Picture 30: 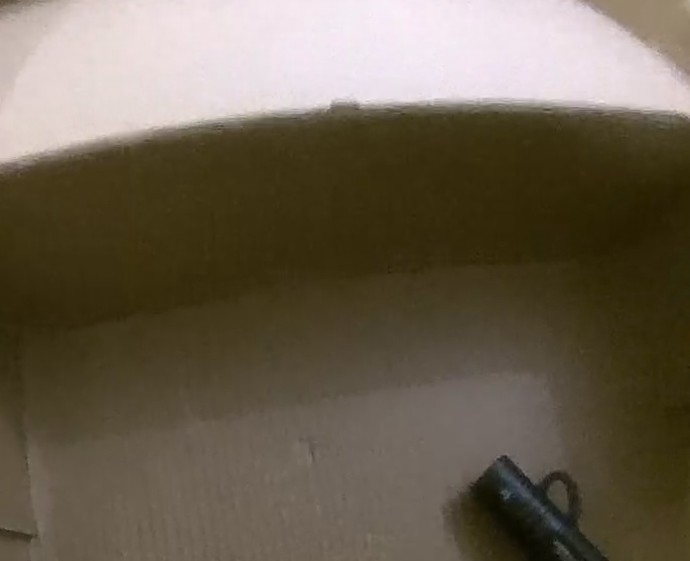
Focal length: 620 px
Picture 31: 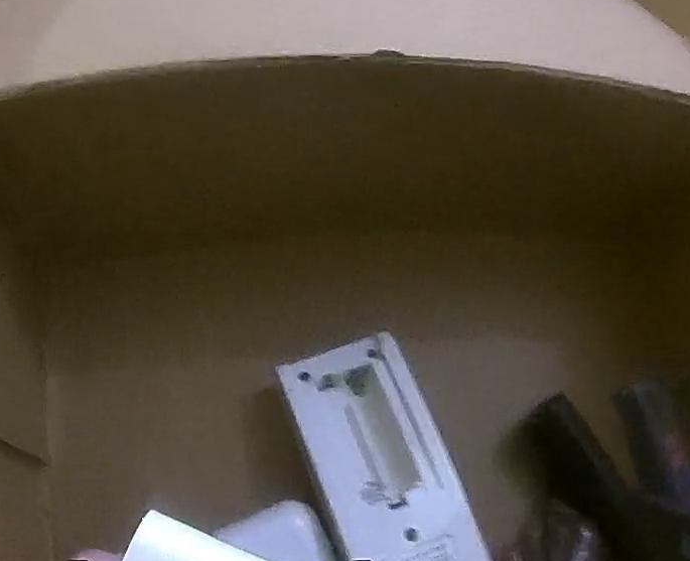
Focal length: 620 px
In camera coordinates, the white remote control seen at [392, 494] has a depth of 19.4 cm.
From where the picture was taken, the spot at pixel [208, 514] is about 20.2 cm away.
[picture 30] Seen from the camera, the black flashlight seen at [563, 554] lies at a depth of 19.5 cm.
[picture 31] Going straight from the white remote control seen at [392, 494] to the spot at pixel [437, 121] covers 12.0 cm.
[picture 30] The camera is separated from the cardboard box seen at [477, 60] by 19.3 cm.
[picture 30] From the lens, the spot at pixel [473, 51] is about 19.9 cm away.
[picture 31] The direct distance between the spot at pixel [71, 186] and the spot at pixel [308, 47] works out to 8.7 cm.
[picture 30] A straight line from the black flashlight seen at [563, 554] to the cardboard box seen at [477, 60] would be 16.8 cm long.
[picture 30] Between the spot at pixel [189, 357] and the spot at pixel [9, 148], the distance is 11.3 cm.
